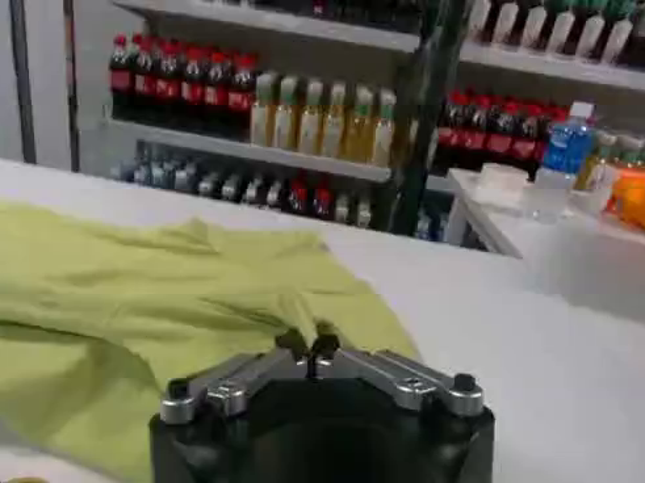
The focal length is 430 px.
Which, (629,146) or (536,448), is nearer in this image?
(536,448)

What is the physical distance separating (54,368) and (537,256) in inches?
23.37

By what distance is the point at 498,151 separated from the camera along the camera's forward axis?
126.7 centimetres

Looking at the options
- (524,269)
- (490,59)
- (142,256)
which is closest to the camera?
(142,256)

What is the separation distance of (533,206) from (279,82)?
0.790m

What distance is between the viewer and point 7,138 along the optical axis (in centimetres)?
188.5

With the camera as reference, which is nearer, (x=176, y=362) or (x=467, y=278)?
(x=176, y=362)

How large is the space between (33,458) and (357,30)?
1186mm

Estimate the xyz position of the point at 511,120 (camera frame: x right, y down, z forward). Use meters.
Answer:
(0.534, -0.344, 1.253)

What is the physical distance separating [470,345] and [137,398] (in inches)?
10.59

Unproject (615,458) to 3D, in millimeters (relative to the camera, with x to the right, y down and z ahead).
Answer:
(190, 141, 286)

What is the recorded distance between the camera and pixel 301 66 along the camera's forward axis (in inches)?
58.50

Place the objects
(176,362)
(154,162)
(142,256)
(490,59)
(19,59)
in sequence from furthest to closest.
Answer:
(19,59), (154,162), (490,59), (142,256), (176,362)

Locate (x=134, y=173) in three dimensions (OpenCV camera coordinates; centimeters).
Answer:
(-59.1, -21.2, 131.0)

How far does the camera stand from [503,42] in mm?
1192

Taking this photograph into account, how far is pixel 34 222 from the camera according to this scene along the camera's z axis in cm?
39.9

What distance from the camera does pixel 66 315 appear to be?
0.934ft

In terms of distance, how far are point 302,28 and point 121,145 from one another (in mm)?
833

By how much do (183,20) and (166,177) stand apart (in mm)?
562

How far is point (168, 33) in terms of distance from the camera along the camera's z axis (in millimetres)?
1455

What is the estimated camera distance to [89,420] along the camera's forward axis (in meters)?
0.231

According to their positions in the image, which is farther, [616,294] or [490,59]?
[490,59]

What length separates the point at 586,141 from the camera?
0.754 m
